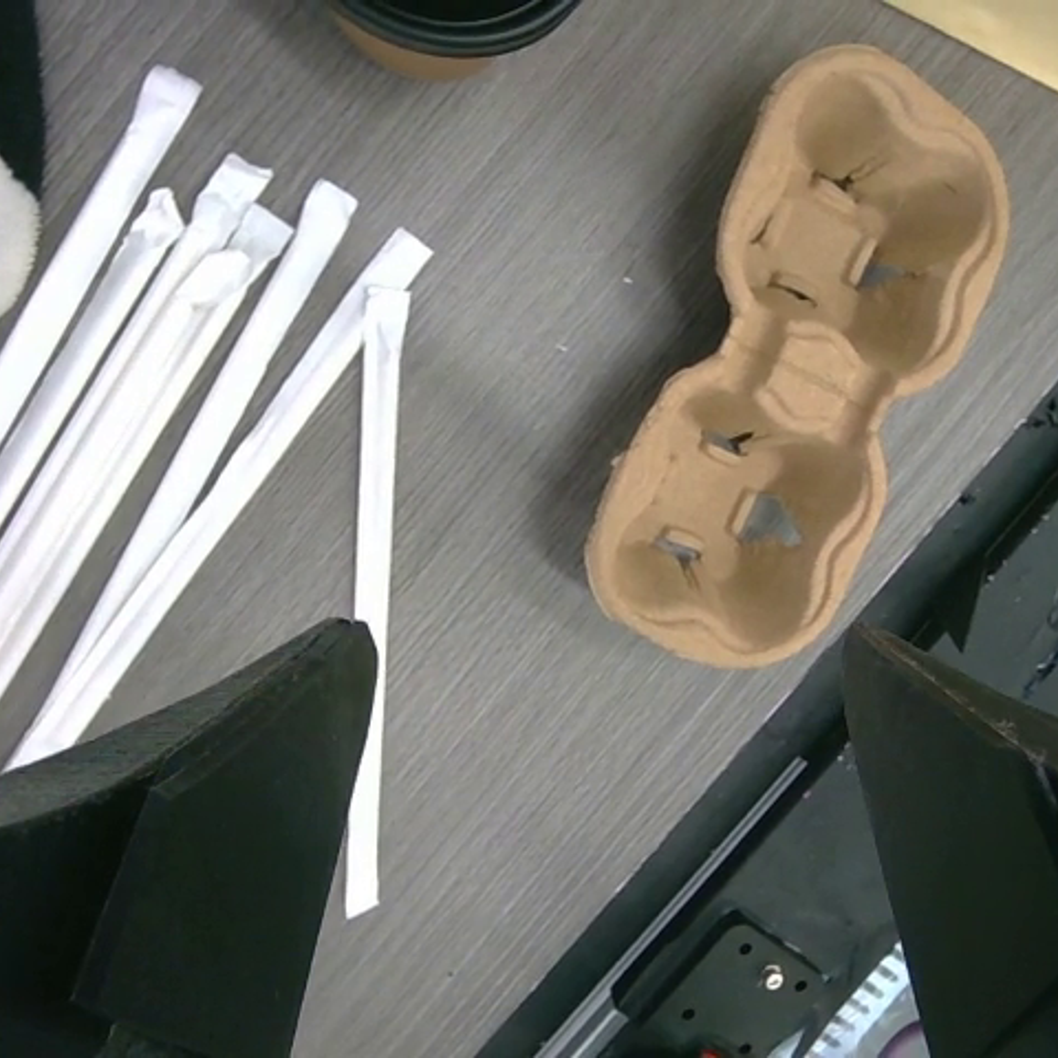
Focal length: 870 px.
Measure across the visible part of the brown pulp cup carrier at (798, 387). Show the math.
Physical size ≈ 21.1 cm
Endpoints: (687, 655), (925, 83)
Size in pixels = √((925 - 687)² + (655 - 83)²) = 620 px
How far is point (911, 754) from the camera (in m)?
0.115
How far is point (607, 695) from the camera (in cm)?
35.7
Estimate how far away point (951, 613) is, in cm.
39.4
